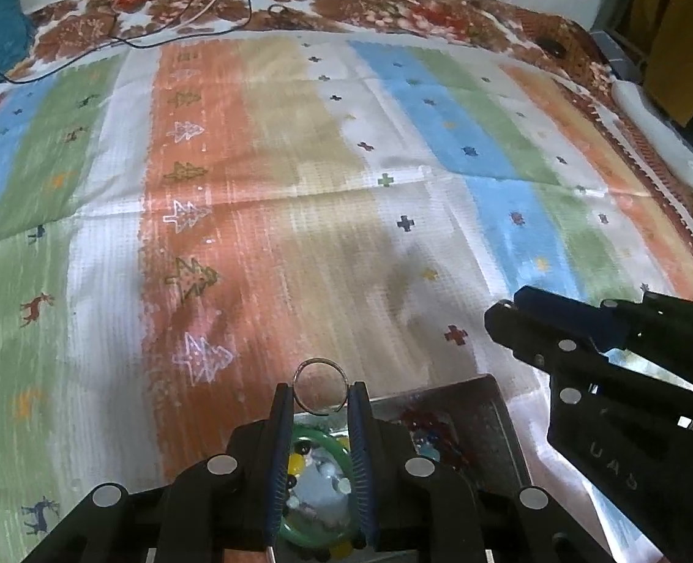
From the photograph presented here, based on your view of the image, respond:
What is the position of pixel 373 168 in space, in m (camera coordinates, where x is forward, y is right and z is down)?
(0.374, 0.029, -0.116)

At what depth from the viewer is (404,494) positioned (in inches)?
2.79

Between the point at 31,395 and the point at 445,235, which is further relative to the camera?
the point at 445,235

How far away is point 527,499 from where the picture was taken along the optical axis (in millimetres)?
63

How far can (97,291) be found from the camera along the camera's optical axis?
24.5 cm

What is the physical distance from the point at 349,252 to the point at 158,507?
266mm

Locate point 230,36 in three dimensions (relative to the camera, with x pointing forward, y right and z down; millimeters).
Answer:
(523, -188, -424)

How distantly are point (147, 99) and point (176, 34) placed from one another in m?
0.242

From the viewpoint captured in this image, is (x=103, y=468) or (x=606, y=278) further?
(x=606, y=278)

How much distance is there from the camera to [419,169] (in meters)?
0.386

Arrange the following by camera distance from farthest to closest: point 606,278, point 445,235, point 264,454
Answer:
point 606,278 > point 445,235 > point 264,454

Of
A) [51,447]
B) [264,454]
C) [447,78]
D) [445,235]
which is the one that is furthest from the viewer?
[447,78]

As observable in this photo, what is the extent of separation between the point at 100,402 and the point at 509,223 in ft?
1.322

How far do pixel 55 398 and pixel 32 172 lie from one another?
0.276 metres

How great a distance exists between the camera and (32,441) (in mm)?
171

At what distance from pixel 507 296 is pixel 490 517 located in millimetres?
283

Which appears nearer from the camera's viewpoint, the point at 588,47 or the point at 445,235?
the point at 445,235

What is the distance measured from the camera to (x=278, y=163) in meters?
0.359

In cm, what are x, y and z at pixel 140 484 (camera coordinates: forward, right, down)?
(17.7, -12.3, 12.2)

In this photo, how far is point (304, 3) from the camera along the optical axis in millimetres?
636

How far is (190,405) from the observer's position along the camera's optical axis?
21.7 cm

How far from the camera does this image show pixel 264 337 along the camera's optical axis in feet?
0.851

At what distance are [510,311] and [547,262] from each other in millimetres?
255
